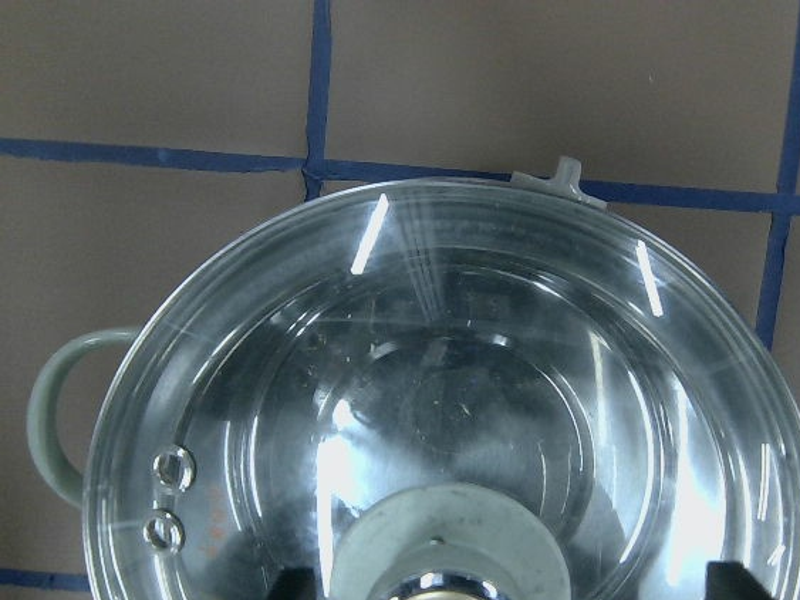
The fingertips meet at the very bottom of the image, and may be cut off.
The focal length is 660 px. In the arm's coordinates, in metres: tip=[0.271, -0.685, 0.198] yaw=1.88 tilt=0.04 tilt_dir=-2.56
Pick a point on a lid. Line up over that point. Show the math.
Lid: pixel (519, 394)
Going straight down, the gripper lands at: (504, 566)
Error right in the image ≈ 0.010 m
Error up in the image ≈ 0.031 m
Image right, in the arm's axes = (cos(yaw), sin(yaw)) = (cos(1.88), sin(1.88)) = (-0.304, 0.953)
Image up, in the arm's axes = (-sin(yaw), cos(yaw)) = (-0.953, -0.304)
Move = error right * image right + error up * image up = 0.010 * (-0.304, 0.953) + 0.031 * (-0.953, -0.304) = (-0.033, 0.000) m
Goal = tip + move = (0.271, -0.685) + (-0.033, 0.000) = (0.238, -0.685) m
Distance to move = sqrt((-0.033)^2 + 0.000^2) = 0.033 m
Already lined up (within 0.02 m)? 0.033 >= 0.02, so no
